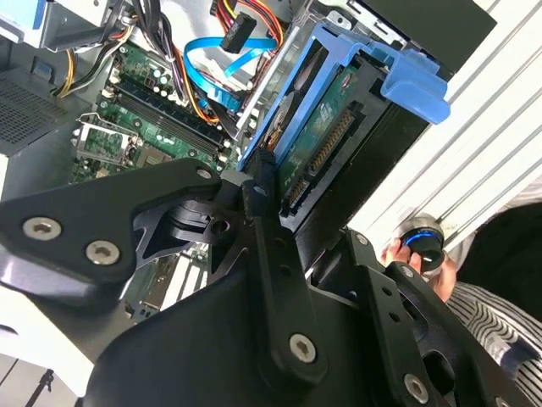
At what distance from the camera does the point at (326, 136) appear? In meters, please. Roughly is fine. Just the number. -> 0.12
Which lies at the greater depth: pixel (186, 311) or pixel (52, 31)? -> pixel (52, 31)
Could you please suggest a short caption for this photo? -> Robot gripper over an opened computer
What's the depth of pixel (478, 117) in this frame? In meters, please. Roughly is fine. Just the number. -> 0.41
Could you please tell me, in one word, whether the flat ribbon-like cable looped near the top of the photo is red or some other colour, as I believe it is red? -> Blue
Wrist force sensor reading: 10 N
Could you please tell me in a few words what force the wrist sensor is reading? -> 10 N
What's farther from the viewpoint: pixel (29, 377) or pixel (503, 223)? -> pixel (29, 377)
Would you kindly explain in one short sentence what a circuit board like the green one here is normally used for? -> It holds and electrically connects electronic components.
